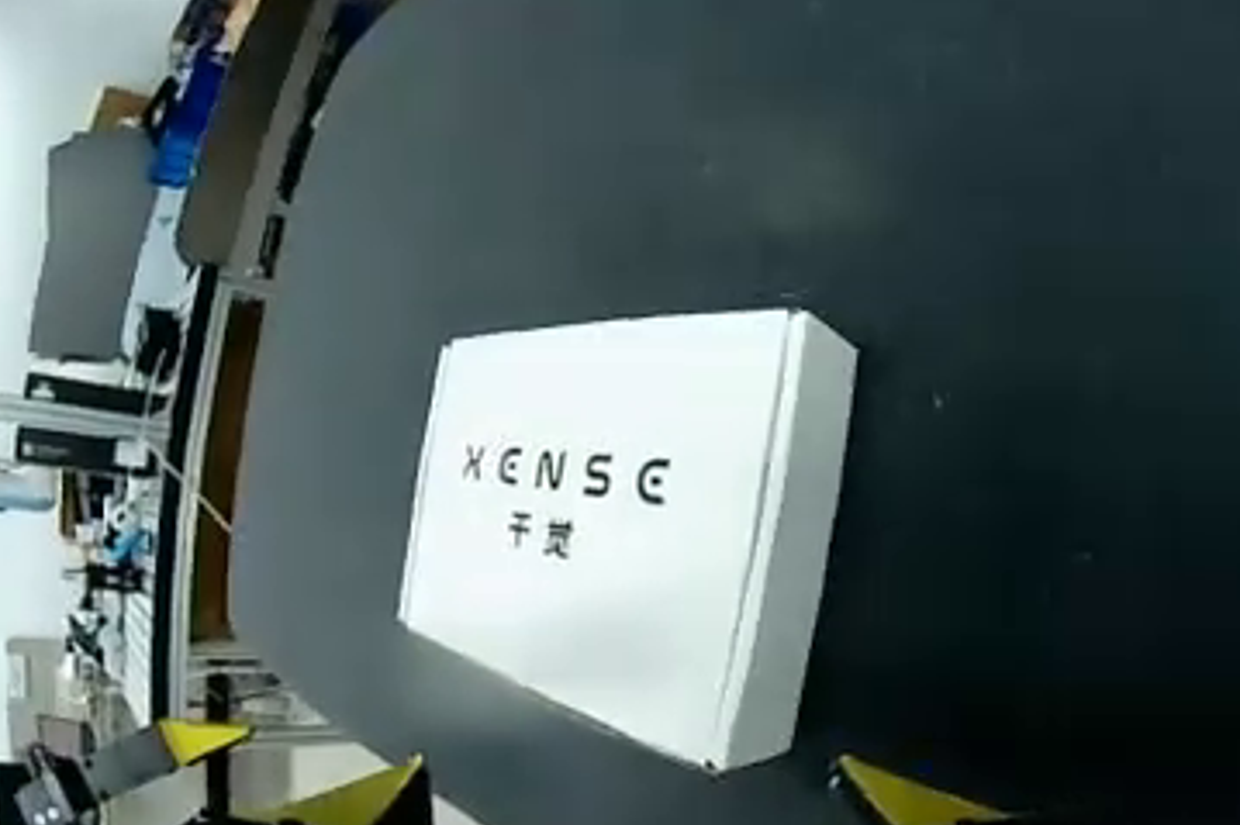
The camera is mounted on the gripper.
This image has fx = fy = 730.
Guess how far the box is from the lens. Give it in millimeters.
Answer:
235
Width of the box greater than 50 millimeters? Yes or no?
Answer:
Yes.
